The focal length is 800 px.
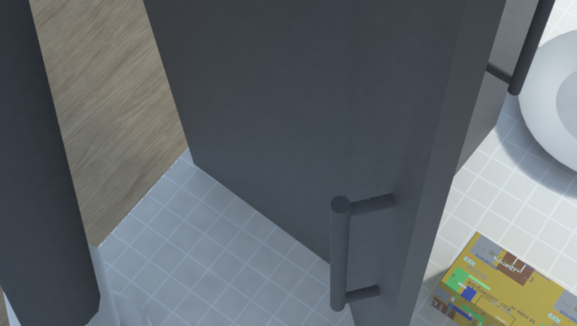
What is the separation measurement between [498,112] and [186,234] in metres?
0.35

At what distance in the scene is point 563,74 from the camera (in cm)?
89.3

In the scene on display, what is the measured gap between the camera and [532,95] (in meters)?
0.87

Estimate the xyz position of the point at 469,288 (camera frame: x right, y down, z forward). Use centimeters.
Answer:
(16.2, 11.3, 71.3)

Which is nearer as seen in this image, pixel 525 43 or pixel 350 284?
pixel 525 43

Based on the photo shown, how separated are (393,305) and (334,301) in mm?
50

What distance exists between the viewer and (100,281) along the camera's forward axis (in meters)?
0.66

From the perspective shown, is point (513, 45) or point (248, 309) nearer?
point (513, 45)

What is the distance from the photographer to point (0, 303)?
1.55 m

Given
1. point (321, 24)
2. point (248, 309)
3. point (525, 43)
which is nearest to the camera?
point (321, 24)

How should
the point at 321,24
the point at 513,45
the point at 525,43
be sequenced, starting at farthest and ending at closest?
the point at 513,45
the point at 525,43
the point at 321,24

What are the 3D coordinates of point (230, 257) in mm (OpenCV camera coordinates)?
(-59, 96, 812)

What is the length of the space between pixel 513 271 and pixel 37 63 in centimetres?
49.0

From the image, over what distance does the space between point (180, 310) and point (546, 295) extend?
345 millimetres

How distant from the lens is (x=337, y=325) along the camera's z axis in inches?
30.44

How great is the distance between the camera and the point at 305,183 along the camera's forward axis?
0.68 meters

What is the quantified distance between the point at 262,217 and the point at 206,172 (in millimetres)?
81

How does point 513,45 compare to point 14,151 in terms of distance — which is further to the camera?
point 513,45

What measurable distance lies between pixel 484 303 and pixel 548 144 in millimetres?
220

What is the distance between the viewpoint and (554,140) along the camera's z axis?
2.772ft

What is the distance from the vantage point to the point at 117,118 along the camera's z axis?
1.75 meters

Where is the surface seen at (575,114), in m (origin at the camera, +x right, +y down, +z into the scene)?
(0.313, -0.053, 0.870)

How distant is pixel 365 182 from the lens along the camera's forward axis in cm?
51.4
